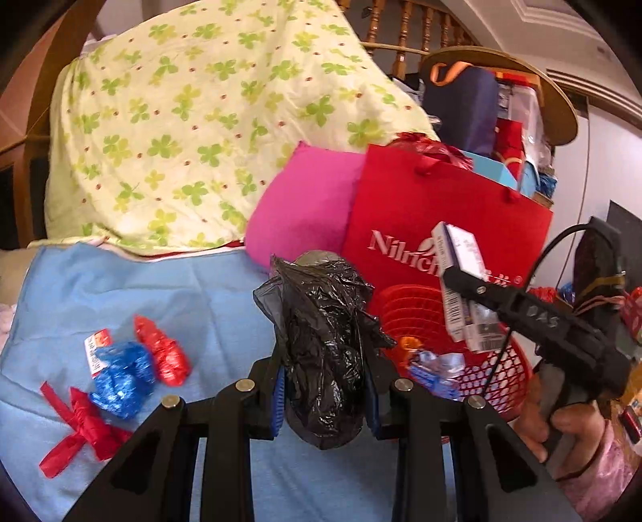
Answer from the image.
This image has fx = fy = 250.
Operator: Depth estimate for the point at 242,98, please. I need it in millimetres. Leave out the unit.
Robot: 747
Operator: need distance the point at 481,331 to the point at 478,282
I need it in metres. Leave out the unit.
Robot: 0.037
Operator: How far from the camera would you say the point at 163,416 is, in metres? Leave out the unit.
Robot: 0.056
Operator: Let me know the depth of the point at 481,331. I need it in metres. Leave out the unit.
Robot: 0.151
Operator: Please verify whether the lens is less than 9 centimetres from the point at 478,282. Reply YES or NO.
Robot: NO
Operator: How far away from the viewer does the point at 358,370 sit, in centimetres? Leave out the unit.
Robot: 9.6
